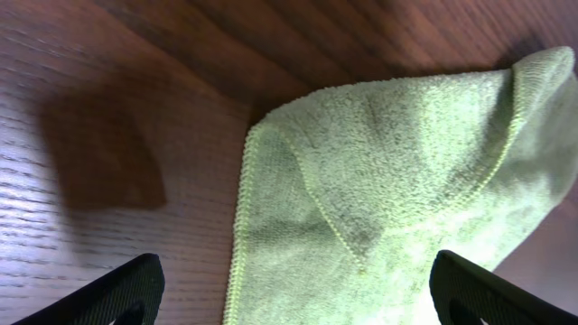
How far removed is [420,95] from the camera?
0.153 meters

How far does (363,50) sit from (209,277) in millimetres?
127

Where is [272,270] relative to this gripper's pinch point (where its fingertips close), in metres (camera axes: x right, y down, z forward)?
(-0.009, 0.021, 0.053)

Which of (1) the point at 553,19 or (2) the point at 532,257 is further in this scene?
(2) the point at 532,257

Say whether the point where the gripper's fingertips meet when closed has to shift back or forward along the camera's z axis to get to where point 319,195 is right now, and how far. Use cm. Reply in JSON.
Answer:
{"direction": "forward", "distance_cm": 4.4}

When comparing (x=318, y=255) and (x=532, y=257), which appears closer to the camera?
(x=318, y=255)

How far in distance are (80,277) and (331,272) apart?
0.121m

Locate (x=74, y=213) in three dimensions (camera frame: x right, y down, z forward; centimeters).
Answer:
(-7.5, 1.7, 10.0)

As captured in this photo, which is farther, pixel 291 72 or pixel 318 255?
pixel 318 255

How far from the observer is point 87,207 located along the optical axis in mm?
101

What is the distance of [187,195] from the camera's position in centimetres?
11.7

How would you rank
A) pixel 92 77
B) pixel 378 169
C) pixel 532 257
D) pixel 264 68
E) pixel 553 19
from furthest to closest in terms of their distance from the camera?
pixel 532 257
pixel 553 19
pixel 378 169
pixel 264 68
pixel 92 77

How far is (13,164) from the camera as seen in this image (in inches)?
3.48

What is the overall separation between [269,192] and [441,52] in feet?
0.397

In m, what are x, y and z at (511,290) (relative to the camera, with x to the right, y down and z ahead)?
(0.047, 0.027, 0.062)

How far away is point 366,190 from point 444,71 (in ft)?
0.270

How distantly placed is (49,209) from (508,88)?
0.247m

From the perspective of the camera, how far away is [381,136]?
0.493 feet

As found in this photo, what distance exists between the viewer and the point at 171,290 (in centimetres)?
12.7

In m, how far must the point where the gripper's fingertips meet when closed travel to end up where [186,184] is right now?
0.052

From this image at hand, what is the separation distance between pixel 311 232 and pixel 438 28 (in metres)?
0.127

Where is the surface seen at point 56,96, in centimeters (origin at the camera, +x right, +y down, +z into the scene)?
(-7.2, -2.0, 8.8)

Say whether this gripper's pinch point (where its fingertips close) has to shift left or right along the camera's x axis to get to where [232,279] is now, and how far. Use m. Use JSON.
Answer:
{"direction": "left", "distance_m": 0.027}

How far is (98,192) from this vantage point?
10.2 centimetres

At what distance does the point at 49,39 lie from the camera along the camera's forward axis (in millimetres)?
84

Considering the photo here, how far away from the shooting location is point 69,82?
0.291 ft

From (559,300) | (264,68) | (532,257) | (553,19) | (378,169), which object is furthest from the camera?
(559,300)
